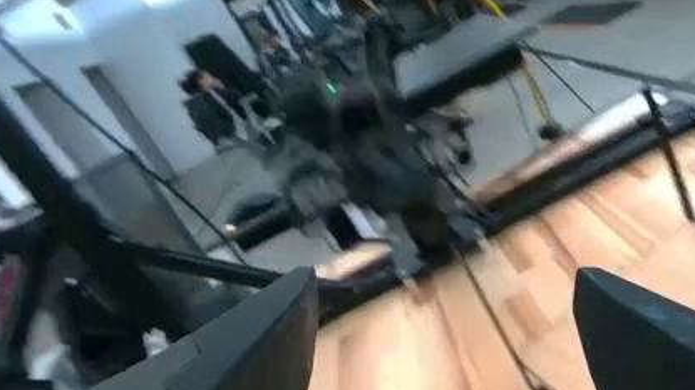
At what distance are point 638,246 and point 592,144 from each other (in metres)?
0.269

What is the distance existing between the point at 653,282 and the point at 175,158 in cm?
436.1

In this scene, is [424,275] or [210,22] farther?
[210,22]

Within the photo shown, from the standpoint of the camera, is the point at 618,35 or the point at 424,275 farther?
the point at 618,35

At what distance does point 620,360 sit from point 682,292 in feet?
1.209

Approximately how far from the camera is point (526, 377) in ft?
1.391

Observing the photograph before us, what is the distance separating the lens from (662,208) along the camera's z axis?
55.4 centimetres

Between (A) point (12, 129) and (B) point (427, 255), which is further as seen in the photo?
(B) point (427, 255)

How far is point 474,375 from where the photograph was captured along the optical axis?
49.7 centimetres

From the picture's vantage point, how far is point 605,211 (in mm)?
610

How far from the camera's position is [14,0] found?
383.2 cm

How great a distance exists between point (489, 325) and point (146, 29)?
4253mm

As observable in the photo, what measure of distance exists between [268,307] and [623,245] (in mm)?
542

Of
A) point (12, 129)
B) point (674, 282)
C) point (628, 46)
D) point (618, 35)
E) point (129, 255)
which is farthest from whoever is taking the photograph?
point (618, 35)

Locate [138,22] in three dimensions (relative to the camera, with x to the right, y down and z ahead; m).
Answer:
(-1.542, -1.285, 4.211)

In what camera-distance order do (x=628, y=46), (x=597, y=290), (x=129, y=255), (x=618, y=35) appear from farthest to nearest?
1. (x=618, y=35)
2. (x=628, y=46)
3. (x=129, y=255)
4. (x=597, y=290)

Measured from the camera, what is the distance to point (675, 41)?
11.073ft

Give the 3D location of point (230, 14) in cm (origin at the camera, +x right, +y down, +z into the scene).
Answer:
(-87.5, -137.4, 423.4)

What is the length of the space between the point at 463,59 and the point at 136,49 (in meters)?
3.779

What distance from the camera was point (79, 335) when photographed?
788 millimetres

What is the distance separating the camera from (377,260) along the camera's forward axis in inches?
31.06

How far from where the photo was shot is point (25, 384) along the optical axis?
2.563 ft

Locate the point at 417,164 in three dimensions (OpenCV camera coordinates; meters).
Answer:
(0.062, -0.026, 0.467)
